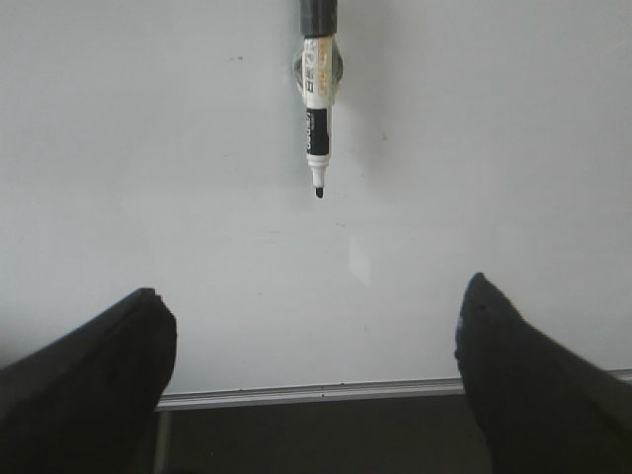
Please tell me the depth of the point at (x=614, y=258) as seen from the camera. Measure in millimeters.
Roughly 365 millimeters from the viewpoint.
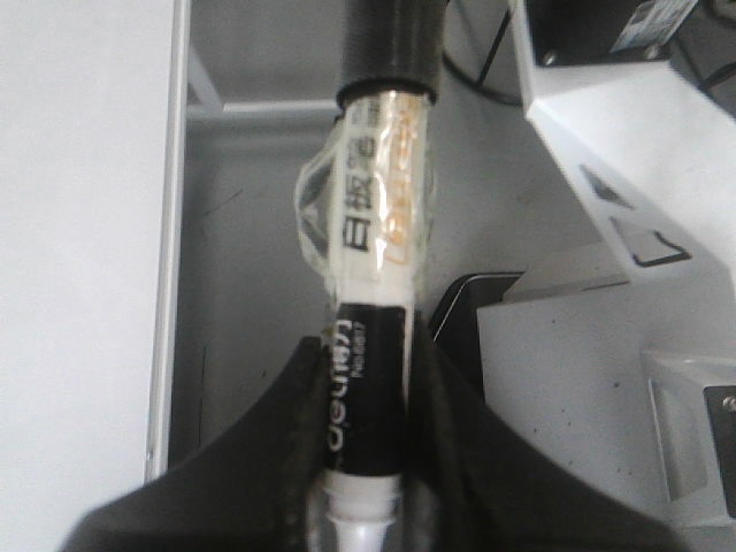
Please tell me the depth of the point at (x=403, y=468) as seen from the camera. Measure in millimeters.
Roughly 106 millimeters from the viewpoint.
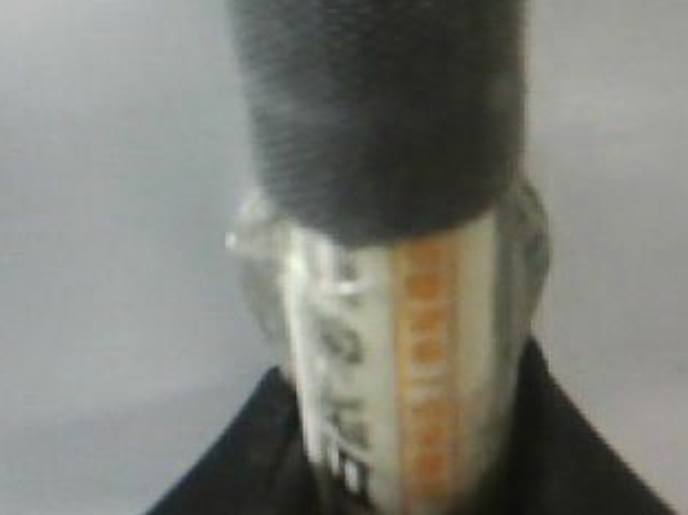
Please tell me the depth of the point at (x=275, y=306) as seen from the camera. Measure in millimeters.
Roughly 97 millimeters from the viewpoint.
